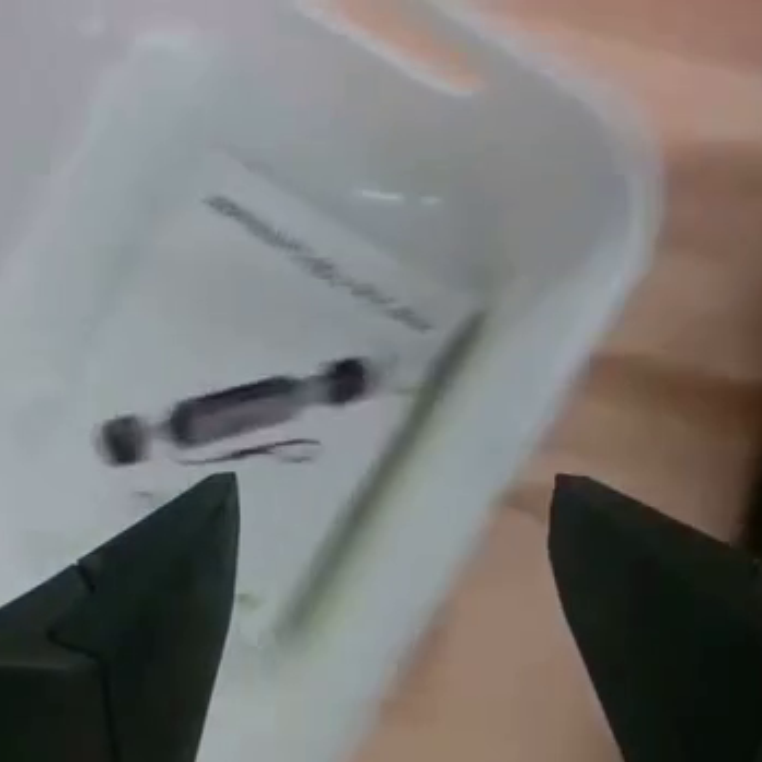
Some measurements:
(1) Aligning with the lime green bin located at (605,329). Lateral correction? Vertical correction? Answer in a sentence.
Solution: I don't see any lime green bin in this image.
